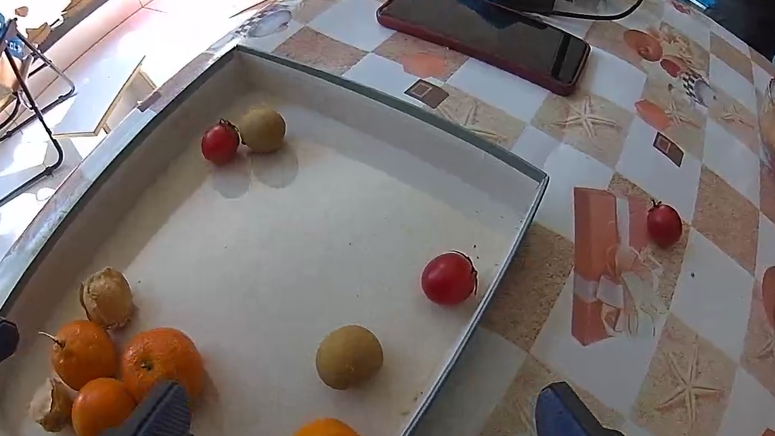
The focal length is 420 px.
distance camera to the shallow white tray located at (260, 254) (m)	0.209
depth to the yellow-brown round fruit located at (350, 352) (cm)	16.6
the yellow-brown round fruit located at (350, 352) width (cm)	2.8
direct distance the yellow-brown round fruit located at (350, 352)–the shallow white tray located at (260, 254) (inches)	3.0
